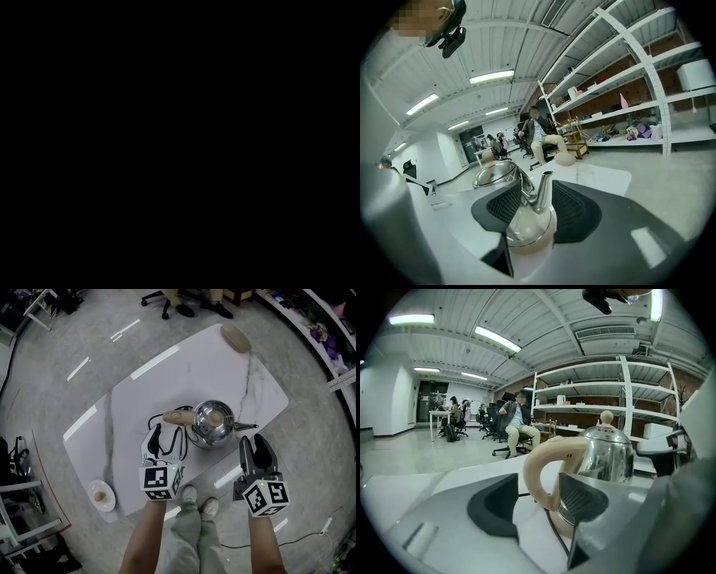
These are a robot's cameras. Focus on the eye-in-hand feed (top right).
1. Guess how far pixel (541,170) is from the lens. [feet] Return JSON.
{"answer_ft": 1.7}
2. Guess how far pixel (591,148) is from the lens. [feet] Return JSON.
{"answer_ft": 4.9}
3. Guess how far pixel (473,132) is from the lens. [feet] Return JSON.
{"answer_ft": 15.1}
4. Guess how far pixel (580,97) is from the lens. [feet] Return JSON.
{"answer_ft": 3.9}
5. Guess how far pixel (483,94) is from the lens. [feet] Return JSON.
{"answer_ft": 9.1}
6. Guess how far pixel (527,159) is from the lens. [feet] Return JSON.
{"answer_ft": 8.2}
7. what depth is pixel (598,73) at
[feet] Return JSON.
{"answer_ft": 3.8}
